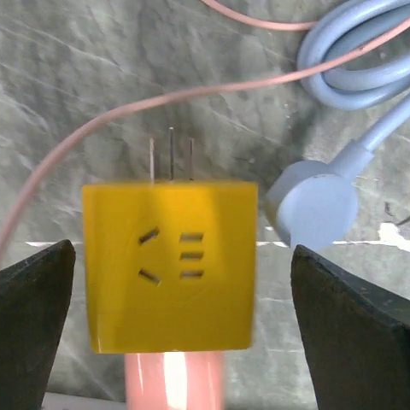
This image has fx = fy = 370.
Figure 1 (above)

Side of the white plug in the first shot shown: right.
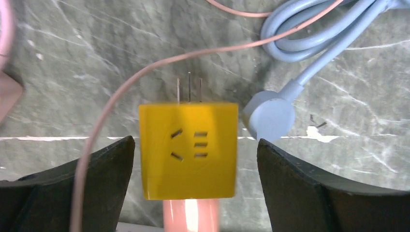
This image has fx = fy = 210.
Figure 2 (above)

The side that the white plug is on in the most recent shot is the right.
